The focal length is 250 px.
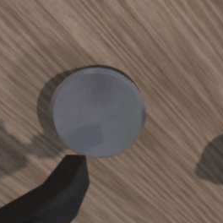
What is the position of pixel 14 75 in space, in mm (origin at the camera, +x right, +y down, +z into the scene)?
(-88, -33, 249)

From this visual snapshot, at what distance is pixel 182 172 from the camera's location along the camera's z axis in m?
0.274

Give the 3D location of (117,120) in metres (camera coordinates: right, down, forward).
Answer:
(0.006, 0.008, 0.221)

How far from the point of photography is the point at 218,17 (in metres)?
0.227

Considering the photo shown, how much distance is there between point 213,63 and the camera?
0.239 meters

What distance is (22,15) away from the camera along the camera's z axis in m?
0.234

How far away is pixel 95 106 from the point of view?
0.218 meters

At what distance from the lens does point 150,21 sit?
0.231 meters

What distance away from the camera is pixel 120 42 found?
0.237 meters

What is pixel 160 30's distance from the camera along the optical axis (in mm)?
233

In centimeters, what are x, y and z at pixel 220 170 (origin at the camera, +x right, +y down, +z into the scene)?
(13.0, 7.0, 27.2)

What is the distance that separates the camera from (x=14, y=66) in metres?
0.246
